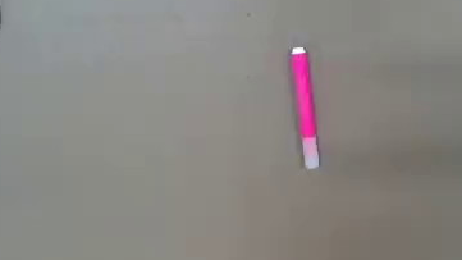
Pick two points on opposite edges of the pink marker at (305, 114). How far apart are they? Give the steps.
Actual span: about 13.4 cm
Edges: (297, 47), (312, 168)
Apparent span = sqrt((312 - 297)^2 + (168 - 47)^2) = 122 px
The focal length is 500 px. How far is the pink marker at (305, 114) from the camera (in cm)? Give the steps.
Depth = focal length * actual span / apparent span = 500 * 13.4 / 122 = 54.9 cm
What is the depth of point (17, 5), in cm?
52.0
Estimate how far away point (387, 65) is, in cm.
53.6
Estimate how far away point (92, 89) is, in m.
0.544
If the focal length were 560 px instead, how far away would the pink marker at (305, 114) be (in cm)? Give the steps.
Depth = focal length * actual span / apparent span = 560 * 13.4 / 122 = 61.5 cm
